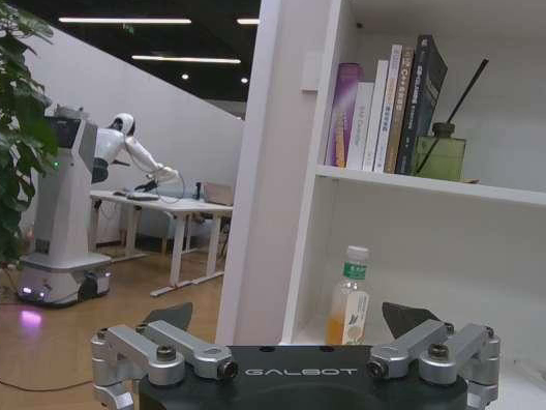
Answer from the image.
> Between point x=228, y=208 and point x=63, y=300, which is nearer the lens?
Point x=63, y=300.
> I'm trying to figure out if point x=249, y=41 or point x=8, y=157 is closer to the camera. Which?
Point x=8, y=157.
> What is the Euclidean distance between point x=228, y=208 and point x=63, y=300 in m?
1.73m.
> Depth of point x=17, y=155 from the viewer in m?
2.19m.
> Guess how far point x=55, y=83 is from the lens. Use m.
3.65m.
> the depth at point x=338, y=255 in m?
0.97m.
